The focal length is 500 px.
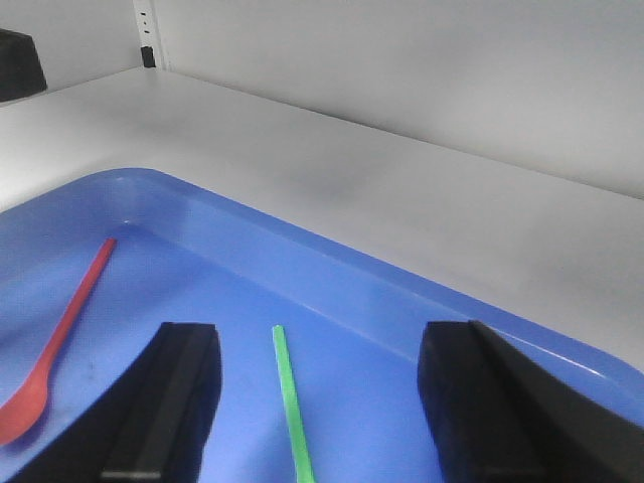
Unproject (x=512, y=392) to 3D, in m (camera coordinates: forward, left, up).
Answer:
(0.086, -0.033, -0.029)

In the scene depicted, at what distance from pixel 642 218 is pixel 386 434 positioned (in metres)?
0.233

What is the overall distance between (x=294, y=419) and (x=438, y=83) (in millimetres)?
291

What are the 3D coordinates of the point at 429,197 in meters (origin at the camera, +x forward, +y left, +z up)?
(0.342, -0.074, 0.019)

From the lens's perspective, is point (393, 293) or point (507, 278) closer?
point (393, 293)

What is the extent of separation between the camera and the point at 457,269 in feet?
0.909

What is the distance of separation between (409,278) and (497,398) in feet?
0.447

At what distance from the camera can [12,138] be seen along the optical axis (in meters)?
0.431

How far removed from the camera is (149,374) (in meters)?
0.098

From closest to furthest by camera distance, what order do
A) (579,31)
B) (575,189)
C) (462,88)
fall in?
(579,31), (575,189), (462,88)

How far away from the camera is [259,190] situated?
0.353m

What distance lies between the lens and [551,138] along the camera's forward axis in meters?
0.359

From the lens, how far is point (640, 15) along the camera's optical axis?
29.6 cm

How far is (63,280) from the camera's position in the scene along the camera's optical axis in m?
0.269

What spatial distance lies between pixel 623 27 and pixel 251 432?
311mm

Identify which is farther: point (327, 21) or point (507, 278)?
point (327, 21)

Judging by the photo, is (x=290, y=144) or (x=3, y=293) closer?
(x=3, y=293)

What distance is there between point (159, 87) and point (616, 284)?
1.527 ft

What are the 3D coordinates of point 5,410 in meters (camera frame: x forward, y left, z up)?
(0.199, 0.126, -0.074)

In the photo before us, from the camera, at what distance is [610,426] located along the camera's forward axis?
0.242 ft

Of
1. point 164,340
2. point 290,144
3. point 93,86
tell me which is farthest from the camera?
point 93,86

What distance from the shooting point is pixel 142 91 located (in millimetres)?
528

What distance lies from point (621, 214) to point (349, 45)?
9.70 inches
